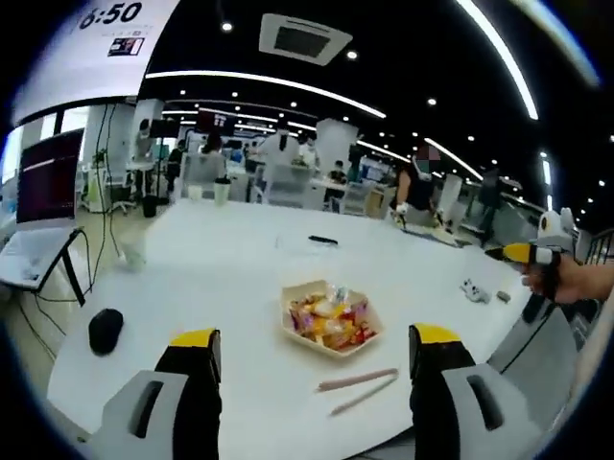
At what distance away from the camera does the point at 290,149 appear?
2210mm

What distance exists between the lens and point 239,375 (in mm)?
233

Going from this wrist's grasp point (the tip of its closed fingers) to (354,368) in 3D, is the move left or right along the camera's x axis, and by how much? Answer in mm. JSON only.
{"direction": "right", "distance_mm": 75}

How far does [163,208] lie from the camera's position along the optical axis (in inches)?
117.13

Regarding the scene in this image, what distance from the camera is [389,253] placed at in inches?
32.95

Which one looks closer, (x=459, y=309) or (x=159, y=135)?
(x=459, y=309)

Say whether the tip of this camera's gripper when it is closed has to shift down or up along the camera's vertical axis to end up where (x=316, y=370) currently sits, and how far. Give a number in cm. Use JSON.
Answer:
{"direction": "down", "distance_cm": 16.4}

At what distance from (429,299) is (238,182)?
2635 millimetres

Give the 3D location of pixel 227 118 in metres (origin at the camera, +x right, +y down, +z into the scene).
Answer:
(-1.182, -1.659, 2.379)

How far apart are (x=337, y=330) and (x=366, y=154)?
229.48 inches

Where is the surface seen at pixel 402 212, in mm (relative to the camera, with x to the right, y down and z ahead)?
(705, -176, 1456)

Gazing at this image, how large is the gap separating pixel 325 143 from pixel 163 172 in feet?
14.65

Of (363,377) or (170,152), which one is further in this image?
(170,152)

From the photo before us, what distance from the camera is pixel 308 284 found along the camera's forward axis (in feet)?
1.47

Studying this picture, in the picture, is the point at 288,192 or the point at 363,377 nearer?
the point at 363,377

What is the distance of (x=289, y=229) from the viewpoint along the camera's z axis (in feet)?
2.85

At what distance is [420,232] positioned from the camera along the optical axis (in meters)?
1.39

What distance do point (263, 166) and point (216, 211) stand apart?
1.62m

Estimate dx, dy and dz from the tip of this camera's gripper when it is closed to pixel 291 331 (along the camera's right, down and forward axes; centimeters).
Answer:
(-3.2, 11.8, 20.4)

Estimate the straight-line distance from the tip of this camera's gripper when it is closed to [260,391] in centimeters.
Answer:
20.3

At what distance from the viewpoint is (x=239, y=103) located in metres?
4.63

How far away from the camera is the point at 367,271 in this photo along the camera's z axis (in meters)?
0.64

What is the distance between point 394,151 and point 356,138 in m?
1.22

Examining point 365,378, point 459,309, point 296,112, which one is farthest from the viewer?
point 296,112

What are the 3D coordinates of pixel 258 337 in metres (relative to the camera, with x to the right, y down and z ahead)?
(-0.091, 0.178, 0.313)

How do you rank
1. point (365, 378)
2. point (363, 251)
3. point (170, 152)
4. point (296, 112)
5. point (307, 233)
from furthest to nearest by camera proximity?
point (296, 112) > point (170, 152) > point (307, 233) > point (363, 251) > point (365, 378)

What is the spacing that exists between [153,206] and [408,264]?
11.622ft
